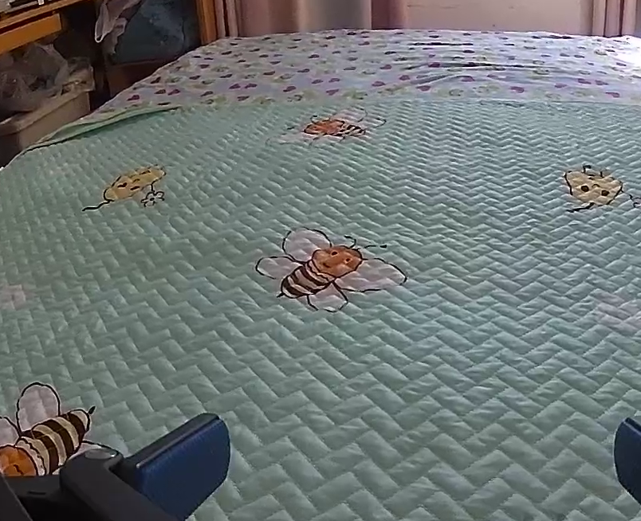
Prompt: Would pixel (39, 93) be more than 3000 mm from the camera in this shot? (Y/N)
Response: N

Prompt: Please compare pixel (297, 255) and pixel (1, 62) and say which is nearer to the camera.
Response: Pixel (297, 255)

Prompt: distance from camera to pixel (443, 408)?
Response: Around 371 mm

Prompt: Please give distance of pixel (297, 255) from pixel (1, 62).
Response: Around 2009 mm

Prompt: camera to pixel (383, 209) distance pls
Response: Around 634 mm

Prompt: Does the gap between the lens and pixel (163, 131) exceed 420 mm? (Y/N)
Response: Y

